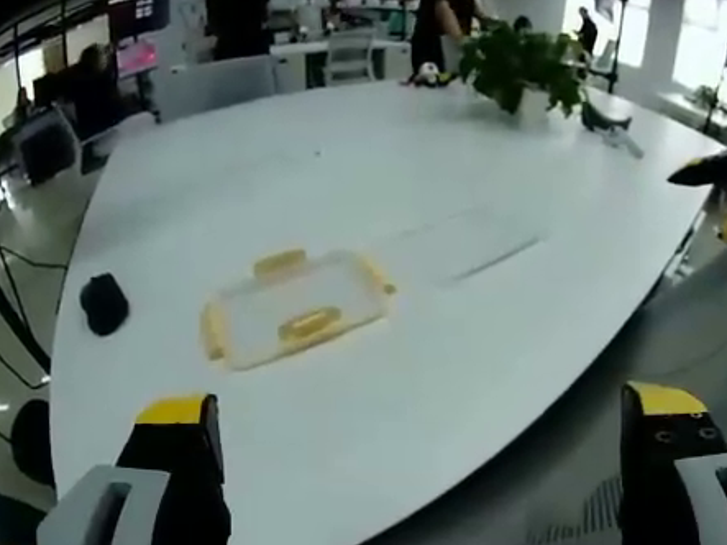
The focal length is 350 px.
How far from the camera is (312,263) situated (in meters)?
0.411

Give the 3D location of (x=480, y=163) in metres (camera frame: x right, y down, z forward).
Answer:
(0.220, -0.208, 0.615)

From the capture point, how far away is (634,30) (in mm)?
3205

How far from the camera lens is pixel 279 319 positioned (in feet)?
1.145

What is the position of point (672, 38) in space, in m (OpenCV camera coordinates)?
(4.545, -3.476, 2.733)

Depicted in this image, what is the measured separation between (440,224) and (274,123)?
57.5 cm

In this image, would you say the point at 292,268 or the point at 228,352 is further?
the point at 292,268

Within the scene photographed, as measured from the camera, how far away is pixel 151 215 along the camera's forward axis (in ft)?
1.667

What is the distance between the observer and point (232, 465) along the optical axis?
23.5 centimetres

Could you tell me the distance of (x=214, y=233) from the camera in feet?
1.518

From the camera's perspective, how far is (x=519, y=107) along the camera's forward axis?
76.1cm

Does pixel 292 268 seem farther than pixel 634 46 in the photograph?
No

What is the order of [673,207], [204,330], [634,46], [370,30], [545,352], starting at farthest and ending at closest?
[634,46] > [370,30] > [673,207] > [204,330] > [545,352]

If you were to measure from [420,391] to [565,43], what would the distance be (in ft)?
3.044

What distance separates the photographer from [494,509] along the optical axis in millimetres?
198

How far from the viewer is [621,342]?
0.976 feet

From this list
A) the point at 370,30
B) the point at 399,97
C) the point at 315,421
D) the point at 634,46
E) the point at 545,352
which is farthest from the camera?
the point at 634,46

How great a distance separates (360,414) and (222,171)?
535mm

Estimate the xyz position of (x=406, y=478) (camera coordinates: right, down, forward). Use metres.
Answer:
(0.025, 0.156, 0.228)

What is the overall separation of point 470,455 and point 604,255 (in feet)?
1.126

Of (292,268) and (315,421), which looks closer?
(315,421)

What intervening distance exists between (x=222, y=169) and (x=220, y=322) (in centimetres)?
39.2

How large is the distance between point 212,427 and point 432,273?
32.9 cm
